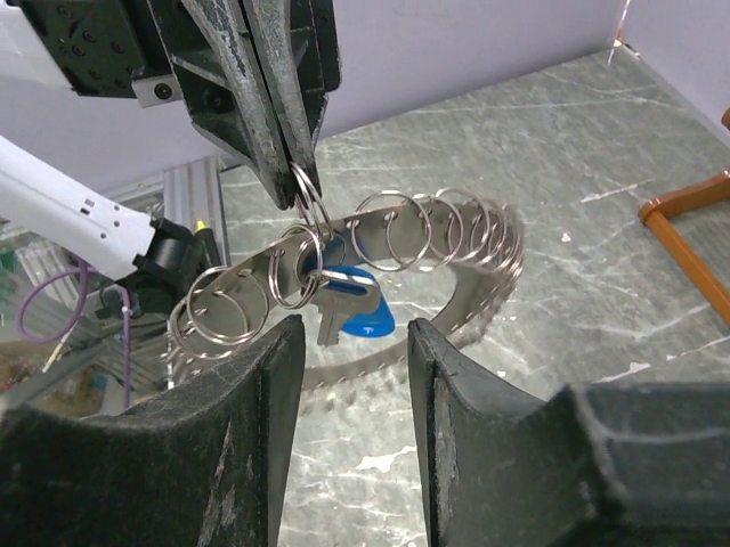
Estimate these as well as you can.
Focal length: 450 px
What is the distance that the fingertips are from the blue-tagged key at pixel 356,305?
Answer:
7 millimetres.
